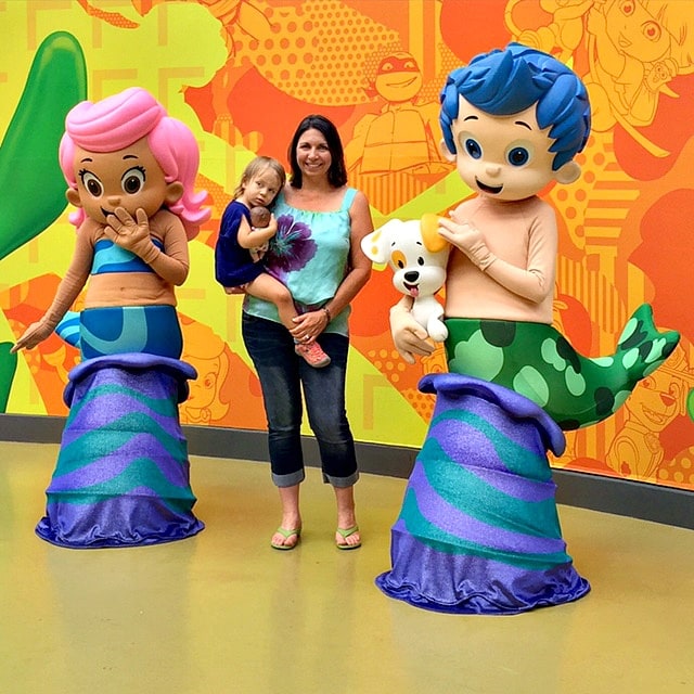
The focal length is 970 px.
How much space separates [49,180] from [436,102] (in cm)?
211

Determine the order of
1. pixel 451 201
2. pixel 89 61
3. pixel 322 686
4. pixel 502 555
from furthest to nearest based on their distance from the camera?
pixel 89 61
pixel 451 201
pixel 502 555
pixel 322 686

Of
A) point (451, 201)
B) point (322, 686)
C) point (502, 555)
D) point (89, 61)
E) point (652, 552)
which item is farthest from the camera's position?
point (89, 61)

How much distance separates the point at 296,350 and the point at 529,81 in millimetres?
1111

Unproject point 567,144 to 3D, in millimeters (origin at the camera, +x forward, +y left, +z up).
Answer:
(2689, -610, 559)

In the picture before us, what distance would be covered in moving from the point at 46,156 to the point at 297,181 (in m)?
2.33

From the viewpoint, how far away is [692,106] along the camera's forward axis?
11.5 ft

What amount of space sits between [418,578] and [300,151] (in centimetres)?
138

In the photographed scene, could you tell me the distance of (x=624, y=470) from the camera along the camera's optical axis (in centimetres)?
376

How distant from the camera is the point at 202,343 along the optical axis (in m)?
4.85

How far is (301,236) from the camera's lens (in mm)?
3088

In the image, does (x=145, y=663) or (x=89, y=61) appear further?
(x=89, y=61)

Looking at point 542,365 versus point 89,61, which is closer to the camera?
point 542,365

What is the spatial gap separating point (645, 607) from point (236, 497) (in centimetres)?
181

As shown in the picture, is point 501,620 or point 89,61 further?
point 89,61

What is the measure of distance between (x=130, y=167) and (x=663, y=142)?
1916 millimetres

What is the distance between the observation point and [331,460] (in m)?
3.24

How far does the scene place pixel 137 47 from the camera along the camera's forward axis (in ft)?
15.8

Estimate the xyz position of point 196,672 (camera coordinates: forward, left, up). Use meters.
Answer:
(2.25, 0.35, -0.75)

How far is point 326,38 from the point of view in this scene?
445 cm

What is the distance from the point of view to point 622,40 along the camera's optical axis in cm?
364

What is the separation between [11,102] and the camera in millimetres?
5074

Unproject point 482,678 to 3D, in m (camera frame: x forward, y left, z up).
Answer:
(2.21, -0.31, -0.75)
